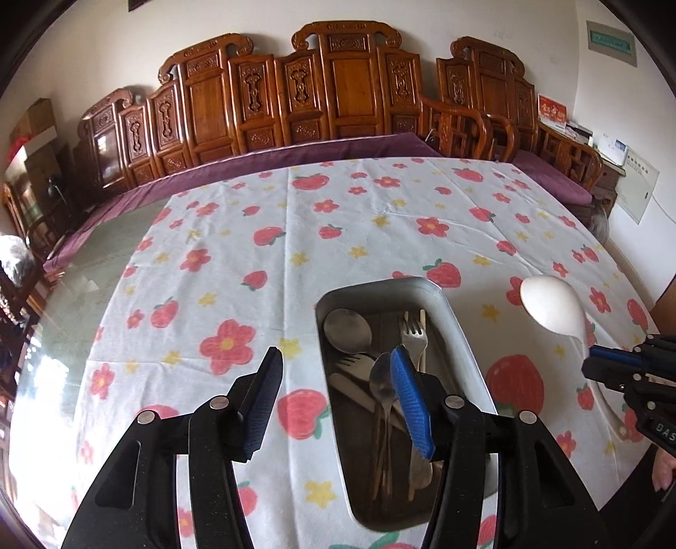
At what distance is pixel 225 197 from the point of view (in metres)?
0.518

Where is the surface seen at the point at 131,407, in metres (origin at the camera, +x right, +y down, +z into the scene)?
(-0.245, 0.143, 0.211)

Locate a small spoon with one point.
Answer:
(382, 386)

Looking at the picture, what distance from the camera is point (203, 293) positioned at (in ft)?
1.069

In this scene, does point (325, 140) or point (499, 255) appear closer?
point (499, 255)

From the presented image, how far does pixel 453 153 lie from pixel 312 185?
2.284ft

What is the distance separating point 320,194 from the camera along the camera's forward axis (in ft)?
1.578

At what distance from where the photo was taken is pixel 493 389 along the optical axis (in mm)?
215

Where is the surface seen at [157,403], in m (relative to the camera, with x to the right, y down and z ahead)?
(-0.203, 0.131, 0.219)

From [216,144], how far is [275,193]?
88.0 centimetres

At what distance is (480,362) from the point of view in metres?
0.237

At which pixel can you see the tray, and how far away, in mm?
(461, 334), 203 mm

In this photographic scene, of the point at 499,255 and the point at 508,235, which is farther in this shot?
the point at 508,235

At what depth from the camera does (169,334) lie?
281mm

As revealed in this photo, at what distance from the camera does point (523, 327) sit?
25.7cm

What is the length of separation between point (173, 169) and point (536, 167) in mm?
1814

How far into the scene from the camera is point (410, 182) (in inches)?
19.86

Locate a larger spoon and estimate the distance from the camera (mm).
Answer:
[347,330], 247 mm

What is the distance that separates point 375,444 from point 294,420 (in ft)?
0.251

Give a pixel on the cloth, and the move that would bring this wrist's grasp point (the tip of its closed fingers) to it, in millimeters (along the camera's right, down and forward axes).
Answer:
[253, 219], offset (-151, -157, 310)
